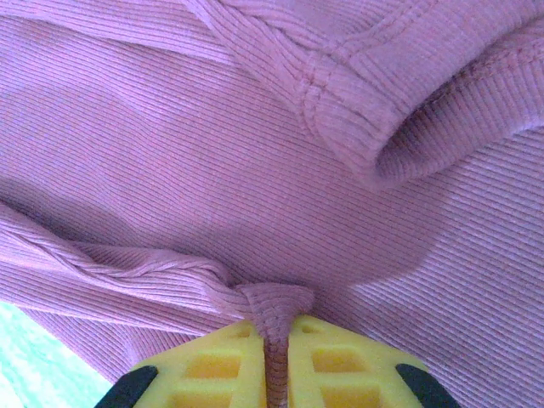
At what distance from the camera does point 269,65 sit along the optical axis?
76 millimetres

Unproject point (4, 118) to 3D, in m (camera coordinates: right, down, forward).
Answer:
(-0.107, -0.034, 0.131)

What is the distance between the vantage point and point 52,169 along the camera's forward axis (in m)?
0.126

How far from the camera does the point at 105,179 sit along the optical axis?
0.118 metres

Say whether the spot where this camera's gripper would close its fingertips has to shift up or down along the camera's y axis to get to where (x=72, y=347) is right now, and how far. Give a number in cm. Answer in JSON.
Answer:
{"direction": "down", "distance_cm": 1.8}

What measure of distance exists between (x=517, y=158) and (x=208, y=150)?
0.082 metres

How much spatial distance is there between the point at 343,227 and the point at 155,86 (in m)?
0.074

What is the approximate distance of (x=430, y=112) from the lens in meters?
0.077

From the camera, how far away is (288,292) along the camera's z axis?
0.296 ft

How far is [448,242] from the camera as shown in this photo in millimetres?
85

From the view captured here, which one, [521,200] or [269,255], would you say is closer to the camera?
[521,200]

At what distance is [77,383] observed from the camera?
0.457 ft

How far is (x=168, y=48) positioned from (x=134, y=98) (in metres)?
0.021

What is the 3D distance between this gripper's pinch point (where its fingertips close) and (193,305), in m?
0.026

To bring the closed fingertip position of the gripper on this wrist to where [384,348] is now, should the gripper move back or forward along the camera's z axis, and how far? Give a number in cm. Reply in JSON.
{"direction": "back", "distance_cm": 2.4}

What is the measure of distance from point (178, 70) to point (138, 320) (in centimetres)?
8.1

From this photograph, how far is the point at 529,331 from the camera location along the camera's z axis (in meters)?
0.082

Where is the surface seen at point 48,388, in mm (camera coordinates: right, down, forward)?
(-100, 82, 146)

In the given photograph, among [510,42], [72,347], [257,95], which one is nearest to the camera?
[510,42]

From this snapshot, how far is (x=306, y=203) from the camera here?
0.315 feet

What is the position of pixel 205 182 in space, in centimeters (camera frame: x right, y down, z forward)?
(-2.2, -0.7, 10.5)

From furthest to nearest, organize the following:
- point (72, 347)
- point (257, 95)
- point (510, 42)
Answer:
point (72, 347)
point (257, 95)
point (510, 42)

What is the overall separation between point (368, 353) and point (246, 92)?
0.247 ft

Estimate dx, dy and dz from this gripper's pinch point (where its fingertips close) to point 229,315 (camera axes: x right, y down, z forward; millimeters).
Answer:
(-14, -3, 3)

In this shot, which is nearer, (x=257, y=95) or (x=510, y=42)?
(x=510, y=42)

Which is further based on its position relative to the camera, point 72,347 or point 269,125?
point 72,347

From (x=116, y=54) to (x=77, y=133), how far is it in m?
0.032
